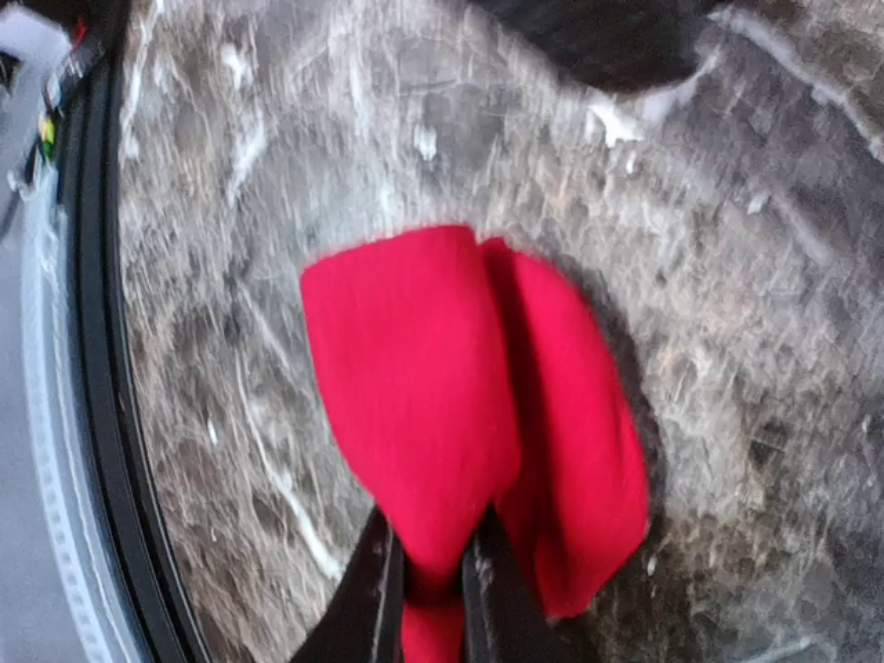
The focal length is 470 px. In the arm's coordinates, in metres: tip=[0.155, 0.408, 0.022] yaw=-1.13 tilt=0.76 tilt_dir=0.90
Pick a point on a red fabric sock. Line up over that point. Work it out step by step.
Red fabric sock: at (464, 365)
Where the gripper would land: (434, 501)
Error right in the picture ≈ 0.008 m
Error up in the picture ≈ 0.024 m
Picture right, in the arm's axes = (cos(yaw), sin(yaw)) = (cos(-1.13), sin(-1.13)) = (0.427, -0.904)
Picture up, in the arm's axes = (-sin(yaw), cos(yaw)) = (0.904, 0.427)
Move = error right × picture right + error up × picture up = 0.008 × (0.427, -0.904) + 0.024 × (0.904, 0.427) = (0.025, 0.003) m
New position = tip + move = (0.155, 0.408) + (0.025, 0.003) = (0.180, 0.411) m
Length of the move = √(0.025² + 0.003²) = 0.025 m
Lined up before moving (within 0.02 m)? 0.025 ≥ 0.02, so no
